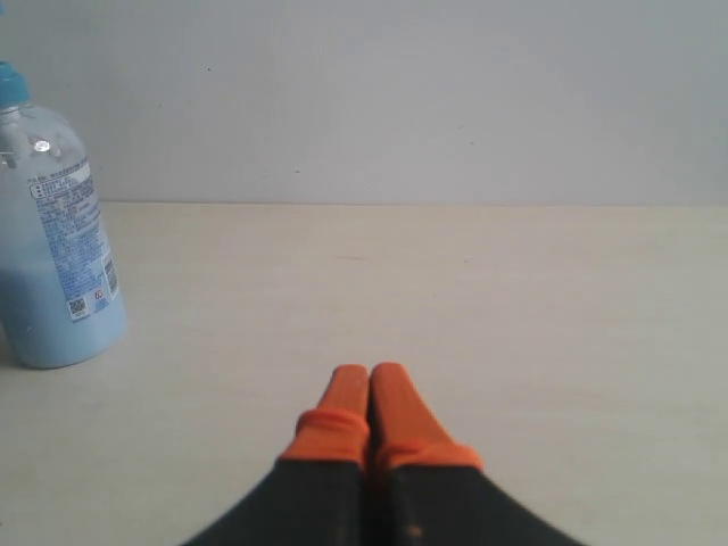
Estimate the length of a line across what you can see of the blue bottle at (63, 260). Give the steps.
Physical size ≈ 18.6 cm
Edges: (63, 117), (63, 366)
Size in the image = 366 - 117 = 249 px
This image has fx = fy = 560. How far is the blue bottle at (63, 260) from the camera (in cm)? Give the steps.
Distance from the camera = focal length * physical size / size in the image = 560 * 18.6 / 249 = 41.8 cm
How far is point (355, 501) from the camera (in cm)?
7.2
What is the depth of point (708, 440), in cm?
36.5
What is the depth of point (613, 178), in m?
0.666
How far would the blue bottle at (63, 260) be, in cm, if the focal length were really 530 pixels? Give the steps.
Distance from the camera = focal length * physical size / size in the image = 530 * 18.6 / 249 = 39.6 cm
